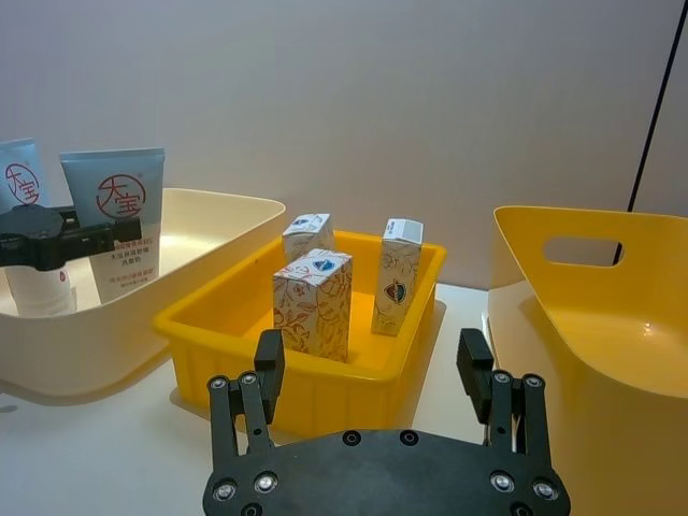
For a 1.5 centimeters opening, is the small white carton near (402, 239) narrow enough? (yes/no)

No.

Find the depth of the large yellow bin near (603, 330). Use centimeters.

About 43.7 centimeters.

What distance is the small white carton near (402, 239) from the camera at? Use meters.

About 0.371 meters.

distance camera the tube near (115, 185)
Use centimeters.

About 33.9 centimeters.

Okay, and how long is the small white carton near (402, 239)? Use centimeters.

About 11.2 centimeters.

